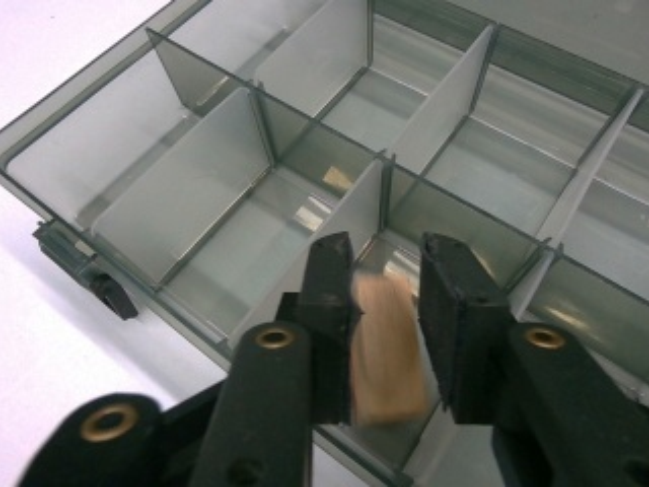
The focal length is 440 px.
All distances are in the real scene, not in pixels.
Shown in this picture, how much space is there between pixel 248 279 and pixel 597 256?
118 mm

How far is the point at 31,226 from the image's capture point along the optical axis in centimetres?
16.7

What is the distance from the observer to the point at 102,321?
0.15m

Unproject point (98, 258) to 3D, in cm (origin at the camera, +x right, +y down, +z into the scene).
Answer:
(-5.8, 0.4, 11.6)

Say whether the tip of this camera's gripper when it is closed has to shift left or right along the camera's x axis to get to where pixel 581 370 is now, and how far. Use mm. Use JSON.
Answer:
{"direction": "right", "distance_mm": 21}

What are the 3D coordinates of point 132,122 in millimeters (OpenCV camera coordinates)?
(-70, -44, 164)

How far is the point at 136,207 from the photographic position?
0.12 m

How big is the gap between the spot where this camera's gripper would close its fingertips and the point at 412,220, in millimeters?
30

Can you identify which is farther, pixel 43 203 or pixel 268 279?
pixel 268 279

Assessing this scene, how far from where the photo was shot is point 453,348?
0.247ft

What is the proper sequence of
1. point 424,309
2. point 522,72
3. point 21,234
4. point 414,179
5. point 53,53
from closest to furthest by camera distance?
point 424,309 < point 414,179 < point 522,72 < point 21,234 < point 53,53

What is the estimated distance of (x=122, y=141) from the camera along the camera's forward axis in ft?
0.54

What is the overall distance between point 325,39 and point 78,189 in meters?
0.10

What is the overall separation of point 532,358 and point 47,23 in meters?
0.26

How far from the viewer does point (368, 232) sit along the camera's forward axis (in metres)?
0.14

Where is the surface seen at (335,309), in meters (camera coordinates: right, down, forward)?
(0.002, 0.011, 0.073)

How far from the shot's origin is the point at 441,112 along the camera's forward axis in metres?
0.14

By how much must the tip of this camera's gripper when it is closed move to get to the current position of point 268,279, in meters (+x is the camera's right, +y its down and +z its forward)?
(-0.033, 0.003, 0.037)

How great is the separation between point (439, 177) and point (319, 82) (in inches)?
2.25

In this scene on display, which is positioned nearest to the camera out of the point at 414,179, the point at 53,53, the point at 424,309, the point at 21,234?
the point at 424,309

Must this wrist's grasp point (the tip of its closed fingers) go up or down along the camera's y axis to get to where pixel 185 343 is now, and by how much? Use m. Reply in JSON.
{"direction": "down", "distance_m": 0.024}

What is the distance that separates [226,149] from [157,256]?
0.04 m

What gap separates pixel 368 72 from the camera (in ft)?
0.61

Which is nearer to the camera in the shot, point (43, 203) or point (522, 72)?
point (43, 203)

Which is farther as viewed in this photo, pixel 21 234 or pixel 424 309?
pixel 21 234

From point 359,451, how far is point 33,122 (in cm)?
13.2

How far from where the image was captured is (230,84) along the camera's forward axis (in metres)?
0.14
